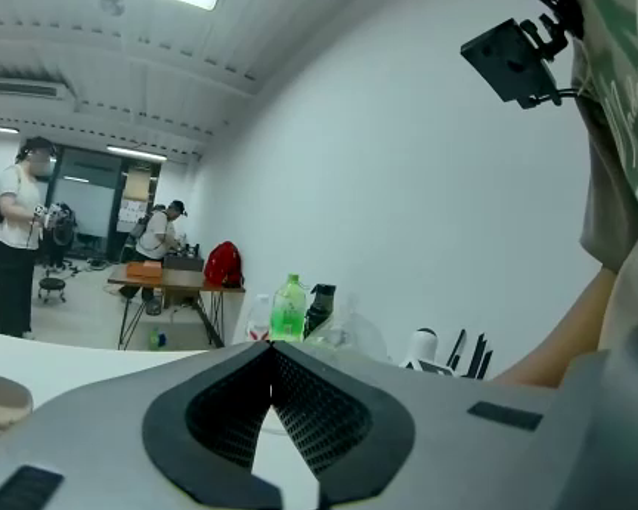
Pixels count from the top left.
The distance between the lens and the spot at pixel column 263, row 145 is 5.7 feet.
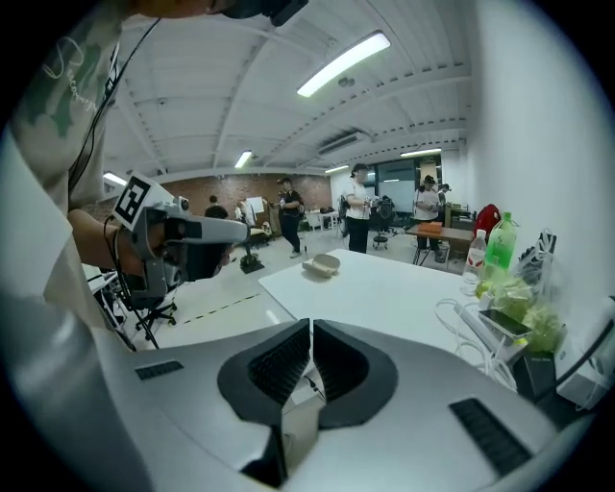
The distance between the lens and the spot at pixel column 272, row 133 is 9.1 feet.
